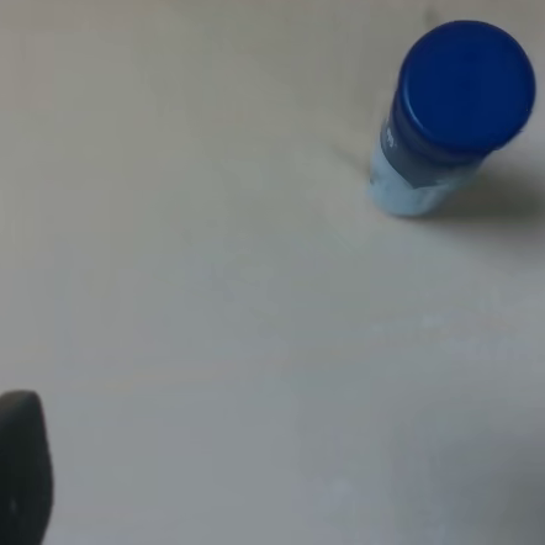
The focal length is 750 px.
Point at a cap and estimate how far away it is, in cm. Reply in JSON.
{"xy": [465, 98], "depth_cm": 27.5}
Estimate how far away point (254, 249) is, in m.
0.445
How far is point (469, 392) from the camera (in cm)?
43.3
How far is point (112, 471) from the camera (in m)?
0.428
